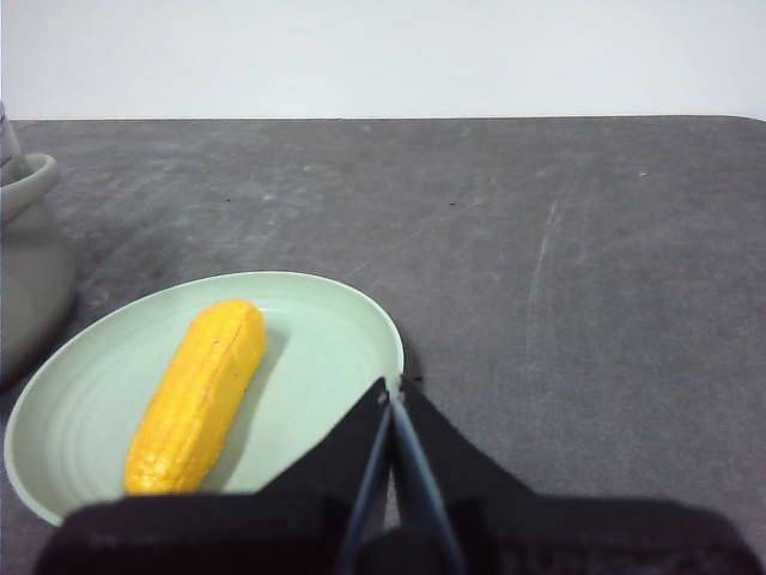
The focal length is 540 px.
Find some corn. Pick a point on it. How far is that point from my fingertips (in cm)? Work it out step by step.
Where the fingertips would meet: pixel (392, 390), depth ≈ 13.4 cm
Corn: pixel (180, 437), depth ≈ 23.9 cm
Ahead = object depth - fingertip depth = 23.9 - 13.4 = 10.5 cm
Right of the fingertips ≈ -9.4 cm
Down from the fingertips ≈ 4.1 cm
Distance = √(ahead² + right² + down²) = √(10.5² + (-9.4)² + 4.1²) = 14.7 cm
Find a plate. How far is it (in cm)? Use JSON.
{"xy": [333, 340], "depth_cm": 33.8}
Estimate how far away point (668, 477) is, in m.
0.253
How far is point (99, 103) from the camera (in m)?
0.840
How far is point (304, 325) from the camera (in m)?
0.353
